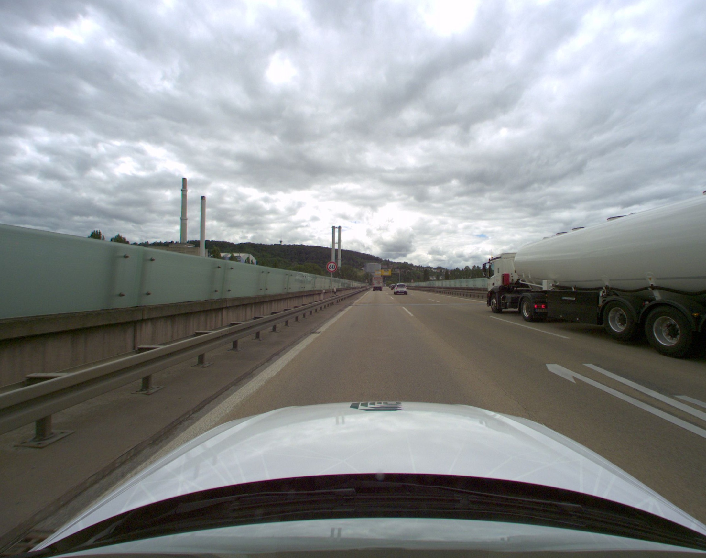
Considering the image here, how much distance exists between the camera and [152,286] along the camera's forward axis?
19.6 ft

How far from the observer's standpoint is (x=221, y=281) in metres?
8.35

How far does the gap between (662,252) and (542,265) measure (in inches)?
203

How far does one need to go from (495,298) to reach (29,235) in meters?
16.4

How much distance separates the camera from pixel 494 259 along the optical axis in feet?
51.9

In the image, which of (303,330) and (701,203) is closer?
(701,203)

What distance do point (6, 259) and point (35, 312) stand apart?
723mm

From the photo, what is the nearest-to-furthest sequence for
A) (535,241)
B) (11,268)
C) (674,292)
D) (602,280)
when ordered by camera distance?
(11,268), (674,292), (602,280), (535,241)

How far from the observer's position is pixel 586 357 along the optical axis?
6.15m

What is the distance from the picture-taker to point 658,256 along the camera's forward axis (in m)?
6.30

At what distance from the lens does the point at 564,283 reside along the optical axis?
10.3 meters

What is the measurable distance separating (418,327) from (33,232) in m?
9.53

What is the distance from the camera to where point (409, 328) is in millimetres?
10750

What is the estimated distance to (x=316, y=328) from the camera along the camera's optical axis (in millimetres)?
11241

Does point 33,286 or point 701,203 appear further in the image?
point 701,203

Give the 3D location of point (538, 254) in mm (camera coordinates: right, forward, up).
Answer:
(7182, 11679, 948)

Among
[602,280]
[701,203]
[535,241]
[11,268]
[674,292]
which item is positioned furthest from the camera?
[535,241]

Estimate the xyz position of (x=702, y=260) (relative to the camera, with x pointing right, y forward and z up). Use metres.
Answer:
(6.54, 5.46, 0.34)

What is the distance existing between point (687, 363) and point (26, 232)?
10.2 meters

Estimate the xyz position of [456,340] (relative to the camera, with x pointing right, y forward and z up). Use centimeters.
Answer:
(279, 823, -163)

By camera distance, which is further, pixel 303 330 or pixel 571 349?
pixel 303 330

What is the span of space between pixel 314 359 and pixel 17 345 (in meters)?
4.20

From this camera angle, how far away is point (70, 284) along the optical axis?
4.40 meters
